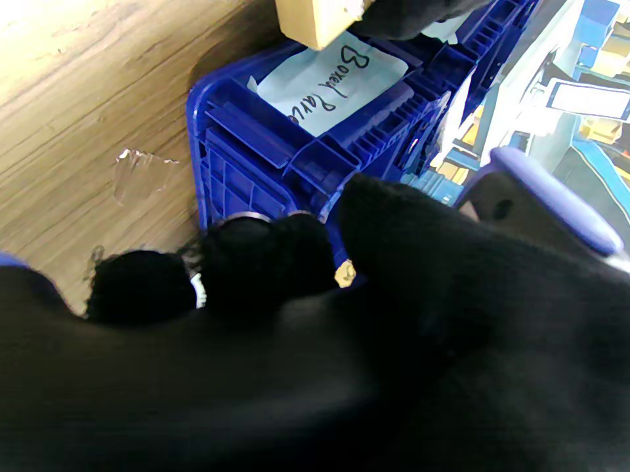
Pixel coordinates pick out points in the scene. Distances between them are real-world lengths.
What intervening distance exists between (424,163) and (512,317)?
0.516 m

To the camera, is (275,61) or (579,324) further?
(275,61)

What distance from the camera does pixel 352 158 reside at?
9.99 inches

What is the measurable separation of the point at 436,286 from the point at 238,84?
0.791 ft

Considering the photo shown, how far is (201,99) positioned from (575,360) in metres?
0.265

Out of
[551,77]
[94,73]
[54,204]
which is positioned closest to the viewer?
[94,73]

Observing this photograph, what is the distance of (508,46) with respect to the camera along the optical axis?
49.9 centimetres

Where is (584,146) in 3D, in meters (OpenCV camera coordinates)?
(0.472, -0.158, 0.642)

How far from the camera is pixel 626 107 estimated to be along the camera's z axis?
2.227ft

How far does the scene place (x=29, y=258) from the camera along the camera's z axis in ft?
0.822

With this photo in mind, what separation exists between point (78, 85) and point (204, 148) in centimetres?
10.7

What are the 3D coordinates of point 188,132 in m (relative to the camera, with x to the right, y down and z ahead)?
(-0.102, -0.084, 0.284)

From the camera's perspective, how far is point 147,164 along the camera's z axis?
28.9 cm

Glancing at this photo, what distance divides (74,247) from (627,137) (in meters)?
0.849

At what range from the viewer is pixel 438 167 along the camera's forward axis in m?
0.647

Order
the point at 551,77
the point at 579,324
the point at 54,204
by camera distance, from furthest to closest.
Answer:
the point at 551,77 > the point at 54,204 > the point at 579,324

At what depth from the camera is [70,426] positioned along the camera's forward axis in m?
0.053

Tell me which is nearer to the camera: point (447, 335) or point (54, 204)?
point (447, 335)

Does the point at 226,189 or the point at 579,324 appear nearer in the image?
the point at 579,324

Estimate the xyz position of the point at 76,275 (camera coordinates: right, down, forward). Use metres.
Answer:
(-0.209, 0.035, 0.304)

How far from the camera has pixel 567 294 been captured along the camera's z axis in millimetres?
71

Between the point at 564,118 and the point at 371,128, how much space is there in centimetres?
59.1

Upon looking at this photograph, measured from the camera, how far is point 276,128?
10.11 inches
